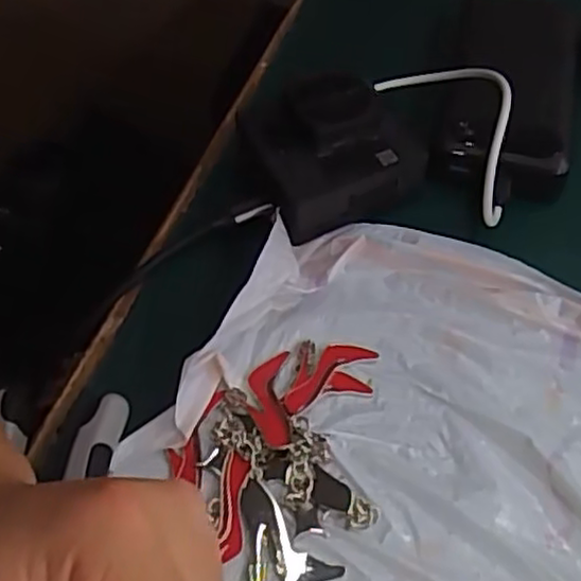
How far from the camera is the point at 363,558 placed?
27.2 cm

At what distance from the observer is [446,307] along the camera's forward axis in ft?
1.092

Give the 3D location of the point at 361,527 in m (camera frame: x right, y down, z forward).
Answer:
(0.027, 0.088, 0.277)

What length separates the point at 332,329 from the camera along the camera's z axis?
325mm

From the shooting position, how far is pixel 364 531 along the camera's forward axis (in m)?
0.276

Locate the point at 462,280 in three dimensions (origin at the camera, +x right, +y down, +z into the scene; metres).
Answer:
(0.083, -0.006, 0.337)

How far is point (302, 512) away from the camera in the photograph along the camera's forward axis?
0.282m

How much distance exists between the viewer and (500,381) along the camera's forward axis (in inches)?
12.19

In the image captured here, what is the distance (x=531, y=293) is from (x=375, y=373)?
0.082m

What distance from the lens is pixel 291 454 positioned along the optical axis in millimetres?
291

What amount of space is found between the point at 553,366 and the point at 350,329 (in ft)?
0.295

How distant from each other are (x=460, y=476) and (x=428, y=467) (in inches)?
0.51

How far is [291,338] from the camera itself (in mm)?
325

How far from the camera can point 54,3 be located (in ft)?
3.127

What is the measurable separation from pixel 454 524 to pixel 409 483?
0.022 meters

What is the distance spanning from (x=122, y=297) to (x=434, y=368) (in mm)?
146

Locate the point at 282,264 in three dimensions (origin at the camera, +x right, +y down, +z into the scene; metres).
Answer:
(-0.003, -0.013, 0.313)
